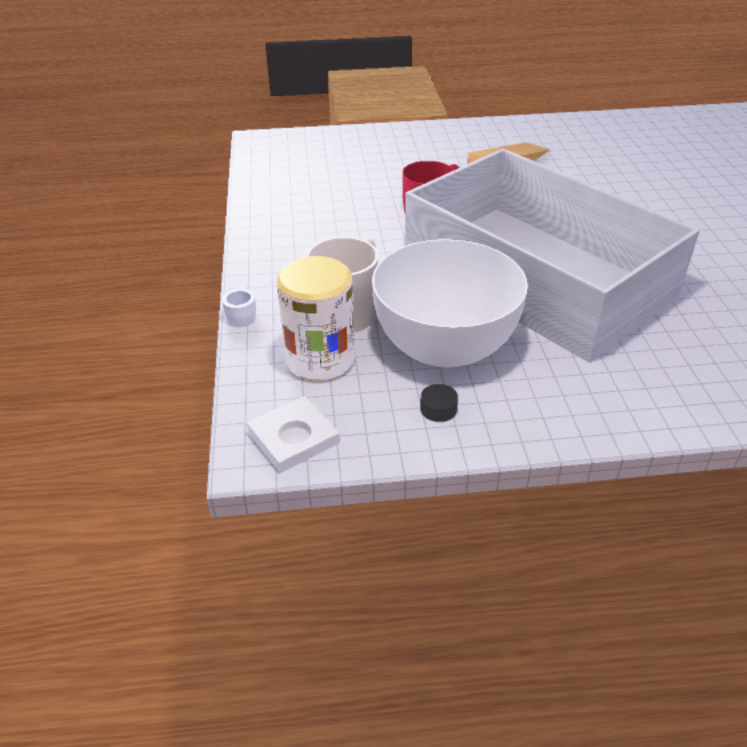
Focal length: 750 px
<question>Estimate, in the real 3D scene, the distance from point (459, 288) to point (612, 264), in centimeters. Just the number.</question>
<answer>21.6</answer>
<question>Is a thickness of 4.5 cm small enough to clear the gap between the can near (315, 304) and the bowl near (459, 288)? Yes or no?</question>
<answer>No.</answer>
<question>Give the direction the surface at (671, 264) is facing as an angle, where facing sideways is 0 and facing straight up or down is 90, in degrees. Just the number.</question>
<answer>0</answer>
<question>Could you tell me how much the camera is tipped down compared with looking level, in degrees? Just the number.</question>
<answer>41</answer>
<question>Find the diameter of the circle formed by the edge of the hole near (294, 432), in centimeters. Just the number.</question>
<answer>3.1</answer>
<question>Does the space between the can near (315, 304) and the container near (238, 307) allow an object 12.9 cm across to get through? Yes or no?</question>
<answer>No.</answer>
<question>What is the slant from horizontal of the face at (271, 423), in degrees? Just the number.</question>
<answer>1</answer>
